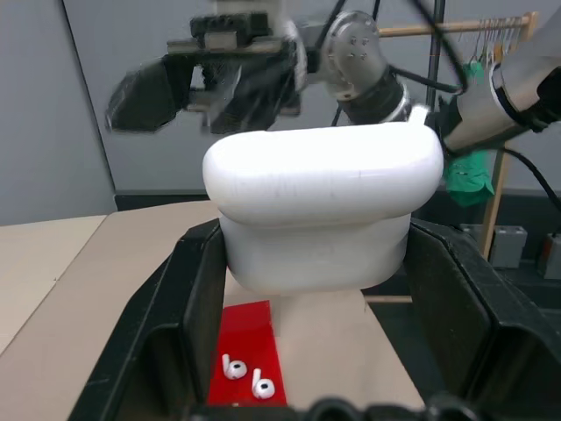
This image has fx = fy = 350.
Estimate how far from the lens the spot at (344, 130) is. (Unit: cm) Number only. 7.7
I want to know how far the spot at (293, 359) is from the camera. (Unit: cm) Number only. 30.5
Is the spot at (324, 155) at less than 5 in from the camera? Yes
